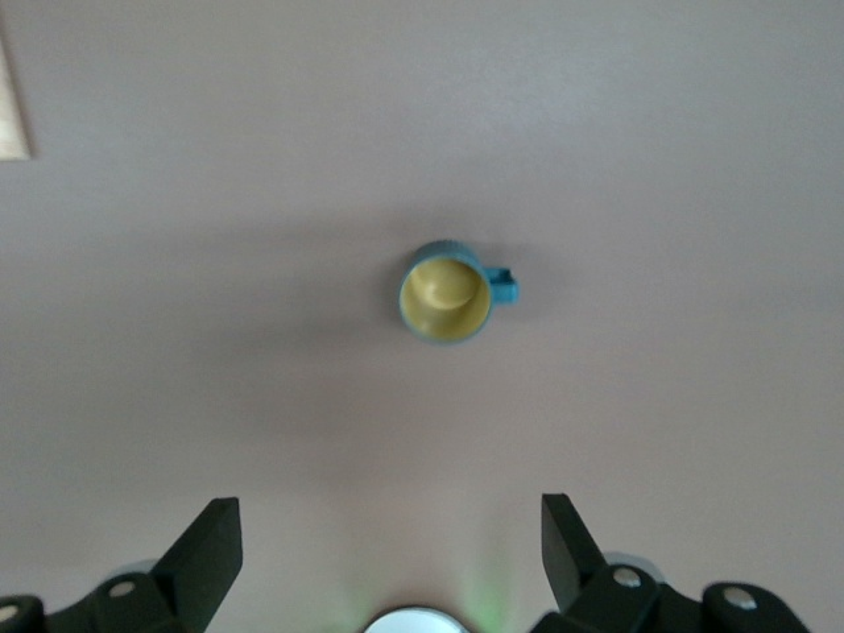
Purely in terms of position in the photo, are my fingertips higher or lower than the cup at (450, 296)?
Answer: In the photo, the fingertips appear lower than the cup at (450, 296).
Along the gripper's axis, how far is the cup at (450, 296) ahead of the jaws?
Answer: Estimated 37.5 cm.
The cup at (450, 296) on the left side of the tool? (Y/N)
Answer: N
